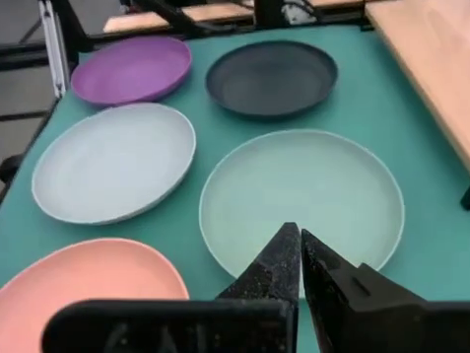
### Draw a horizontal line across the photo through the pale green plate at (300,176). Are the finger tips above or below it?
In the photo, the finger tips are below the pale green plate at (300,176).

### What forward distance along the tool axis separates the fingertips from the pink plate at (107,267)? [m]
The pink plate at (107,267) is 0.154 m ahead.

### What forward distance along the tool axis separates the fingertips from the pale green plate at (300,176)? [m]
The pale green plate at (300,176) is 0.237 m ahead.

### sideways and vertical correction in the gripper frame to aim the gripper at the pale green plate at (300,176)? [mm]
To center the pale green plate at (300,176) on the tool axis, the gripper moves 29 mm to the right and 66 mm down.

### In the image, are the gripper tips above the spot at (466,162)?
No.

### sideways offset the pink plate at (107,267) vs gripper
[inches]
That's 6.2 in to the left.

